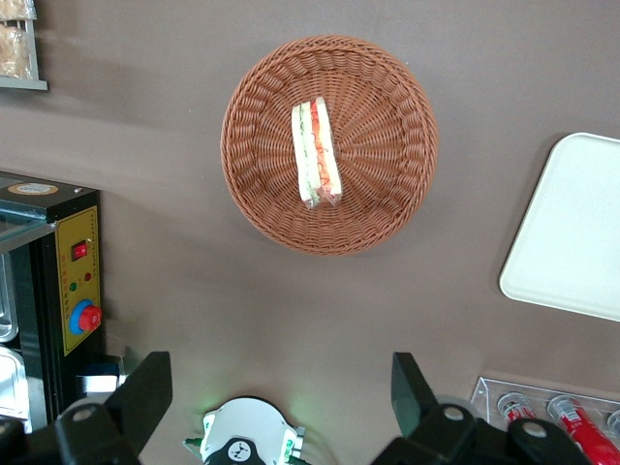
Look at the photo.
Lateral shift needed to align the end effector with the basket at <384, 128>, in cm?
11.6 cm to the right
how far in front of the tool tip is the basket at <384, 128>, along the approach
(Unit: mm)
~401 mm
